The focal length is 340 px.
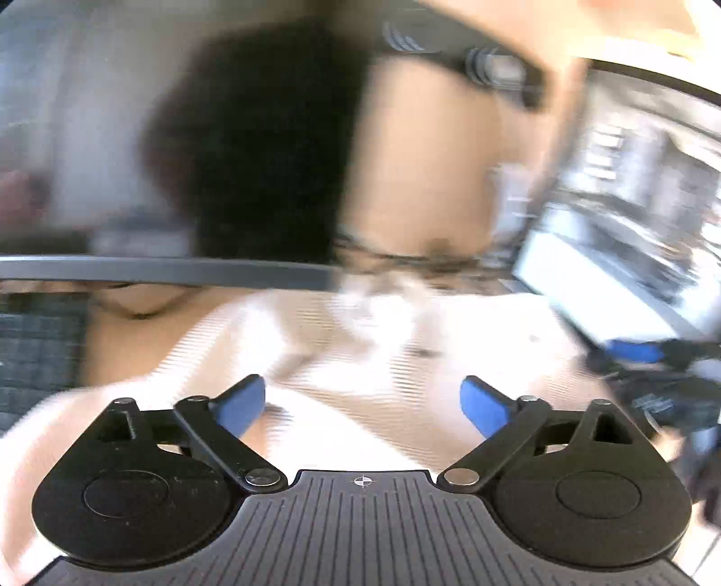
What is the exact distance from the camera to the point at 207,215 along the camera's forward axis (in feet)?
0.655

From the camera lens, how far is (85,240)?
17.4 centimetres

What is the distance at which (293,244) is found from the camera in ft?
0.743

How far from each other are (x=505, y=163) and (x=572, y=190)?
0.146 metres

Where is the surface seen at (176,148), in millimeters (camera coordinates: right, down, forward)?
(-118, -95, 176)

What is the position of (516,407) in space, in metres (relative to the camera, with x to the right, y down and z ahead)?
(0.049, 0.035, 0.095)

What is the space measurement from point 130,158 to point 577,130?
516 millimetres

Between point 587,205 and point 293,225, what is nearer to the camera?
point 293,225

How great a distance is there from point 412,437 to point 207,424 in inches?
6.61

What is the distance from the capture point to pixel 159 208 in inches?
7.47

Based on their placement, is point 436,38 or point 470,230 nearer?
point 436,38

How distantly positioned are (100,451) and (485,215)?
1.945 ft

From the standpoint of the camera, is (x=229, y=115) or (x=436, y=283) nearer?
(x=229, y=115)

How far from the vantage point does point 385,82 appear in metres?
0.381

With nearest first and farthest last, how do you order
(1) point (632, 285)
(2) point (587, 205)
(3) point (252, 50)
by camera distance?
(3) point (252, 50), (1) point (632, 285), (2) point (587, 205)

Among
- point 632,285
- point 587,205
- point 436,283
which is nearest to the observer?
point 632,285

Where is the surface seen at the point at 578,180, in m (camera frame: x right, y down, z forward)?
(0.301, -0.162, 0.375)

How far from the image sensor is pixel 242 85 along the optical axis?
0.172m

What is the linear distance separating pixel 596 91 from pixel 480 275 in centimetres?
36.2

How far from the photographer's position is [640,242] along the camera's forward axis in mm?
296

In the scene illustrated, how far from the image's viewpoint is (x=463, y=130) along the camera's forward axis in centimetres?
45.6

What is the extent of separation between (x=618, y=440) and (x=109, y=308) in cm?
38.9

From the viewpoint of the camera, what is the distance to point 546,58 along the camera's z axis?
1.228ft
